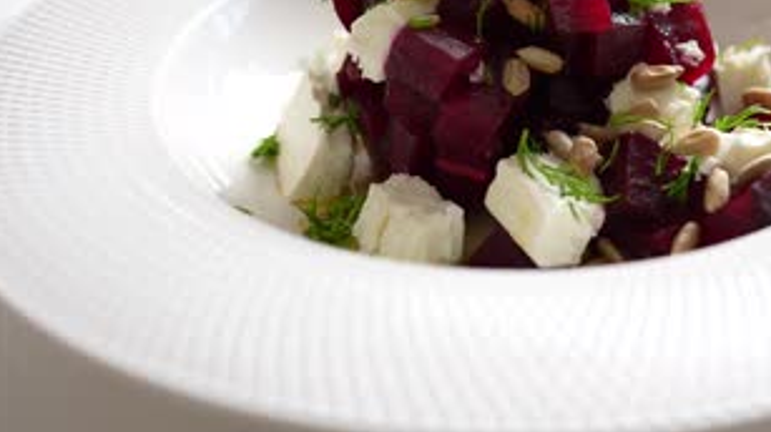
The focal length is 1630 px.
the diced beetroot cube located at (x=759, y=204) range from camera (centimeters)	36.1
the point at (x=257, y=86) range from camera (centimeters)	46.8
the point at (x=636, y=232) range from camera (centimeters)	37.7
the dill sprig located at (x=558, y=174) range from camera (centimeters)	37.4
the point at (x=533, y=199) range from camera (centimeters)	36.4
